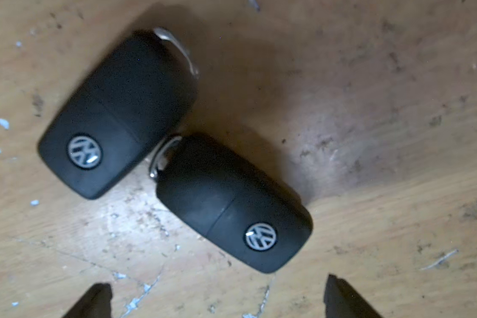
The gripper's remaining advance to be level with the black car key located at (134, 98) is 3.1 cm.
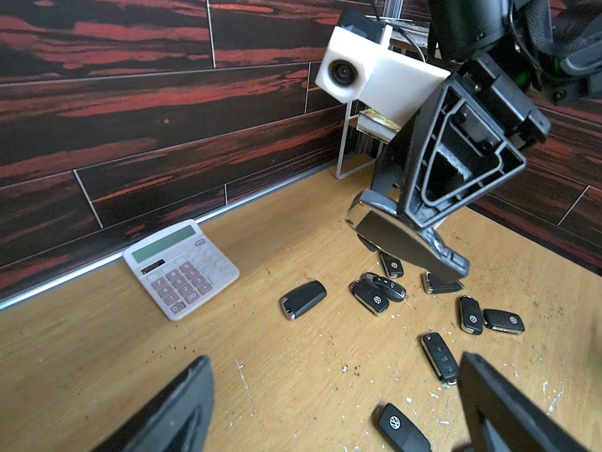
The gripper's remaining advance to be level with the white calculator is 29.4 cm.
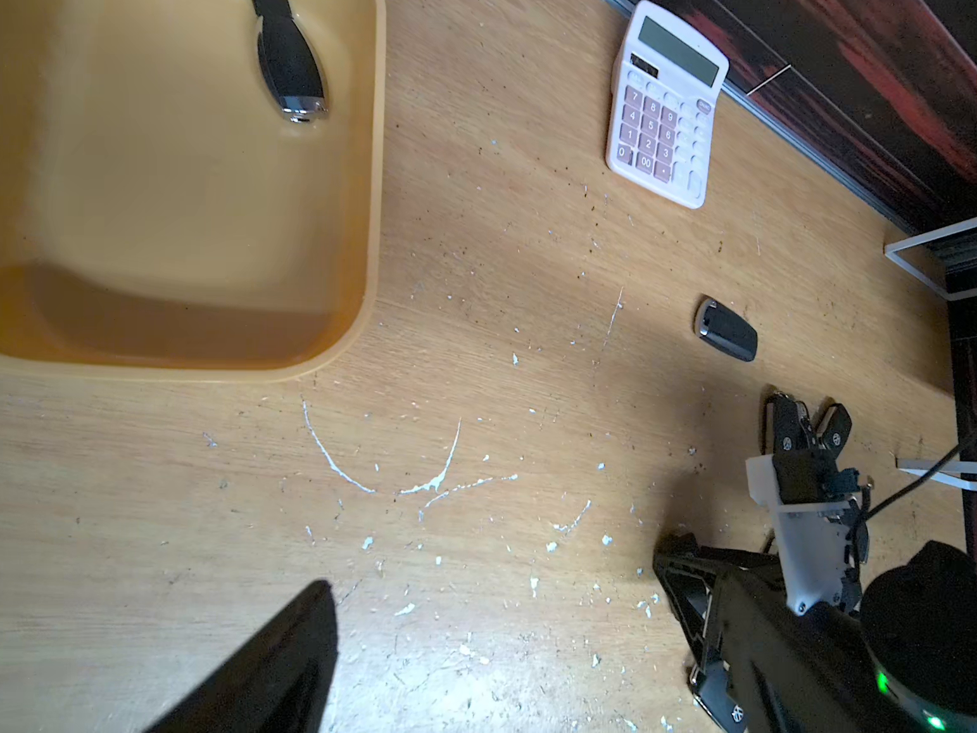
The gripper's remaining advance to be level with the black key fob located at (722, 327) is 32.2 cm.
